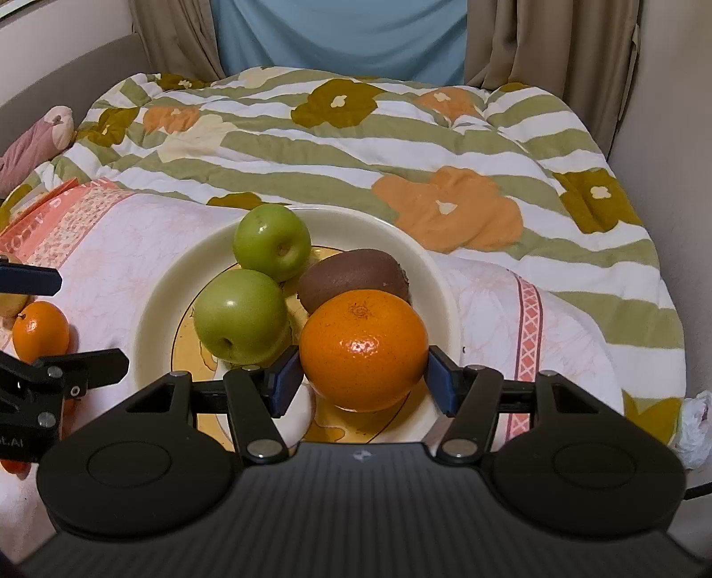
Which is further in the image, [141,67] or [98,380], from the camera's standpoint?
[141,67]

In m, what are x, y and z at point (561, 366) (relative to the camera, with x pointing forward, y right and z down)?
(0.181, 0.131, 0.060)

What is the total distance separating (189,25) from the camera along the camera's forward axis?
3.329 feet

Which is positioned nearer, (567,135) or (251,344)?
(251,344)

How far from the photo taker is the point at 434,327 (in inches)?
7.35

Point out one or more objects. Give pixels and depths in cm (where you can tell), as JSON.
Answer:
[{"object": "small orange fruit", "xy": [40, 329]}, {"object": "plate", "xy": [160, 285], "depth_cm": 19.9}]

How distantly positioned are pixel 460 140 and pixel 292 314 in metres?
0.61

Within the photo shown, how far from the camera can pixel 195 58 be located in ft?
3.84

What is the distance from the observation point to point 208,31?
1.09 m

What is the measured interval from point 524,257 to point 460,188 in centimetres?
18.7

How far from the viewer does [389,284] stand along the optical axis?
188 millimetres

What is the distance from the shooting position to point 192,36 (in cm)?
105.8

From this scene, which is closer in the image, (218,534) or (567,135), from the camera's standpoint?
(218,534)

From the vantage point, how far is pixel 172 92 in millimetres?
1060

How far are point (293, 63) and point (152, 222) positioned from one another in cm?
132.4

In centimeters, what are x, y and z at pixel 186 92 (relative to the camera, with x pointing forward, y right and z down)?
(108.0, -71.4, -74.6)

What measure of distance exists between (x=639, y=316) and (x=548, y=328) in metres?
0.32

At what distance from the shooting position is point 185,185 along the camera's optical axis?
693mm
